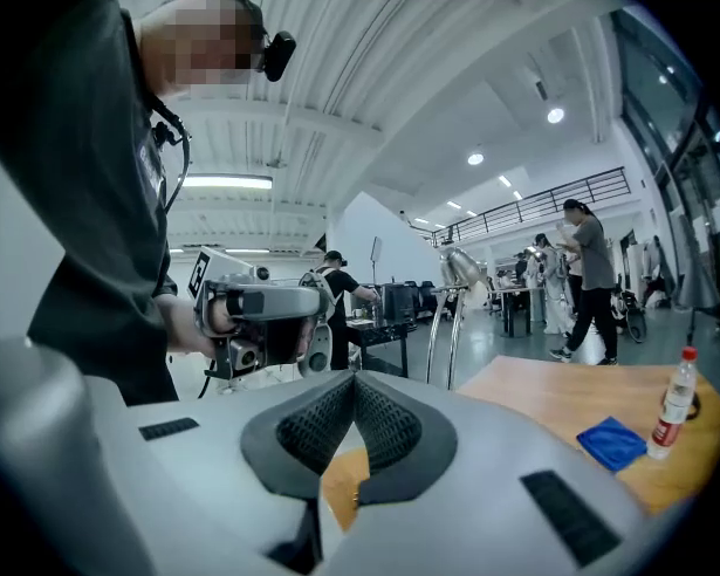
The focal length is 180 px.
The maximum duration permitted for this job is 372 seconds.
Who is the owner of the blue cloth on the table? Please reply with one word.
Unknown
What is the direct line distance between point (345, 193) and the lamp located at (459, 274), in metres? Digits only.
2.59
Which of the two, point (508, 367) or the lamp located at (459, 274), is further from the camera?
point (508, 367)
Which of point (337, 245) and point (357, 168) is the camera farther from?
point (337, 245)
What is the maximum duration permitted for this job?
The maximum permitted duration is 372 seconds.
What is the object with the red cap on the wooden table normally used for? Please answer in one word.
Drinking
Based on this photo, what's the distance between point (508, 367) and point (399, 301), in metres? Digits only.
3.02
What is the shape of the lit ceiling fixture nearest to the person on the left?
It is a long, narrow rectangle.
